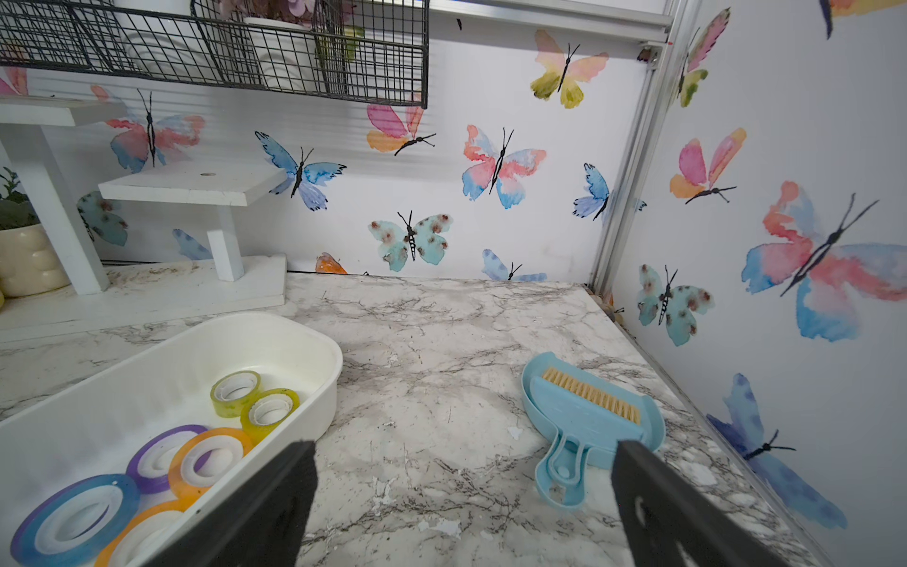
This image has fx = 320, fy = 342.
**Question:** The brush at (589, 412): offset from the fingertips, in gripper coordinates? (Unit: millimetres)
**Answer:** The gripper should go 134mm to the right, 169mm down and 173mm forward.

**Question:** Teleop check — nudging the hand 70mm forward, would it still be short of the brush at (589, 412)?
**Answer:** Yes

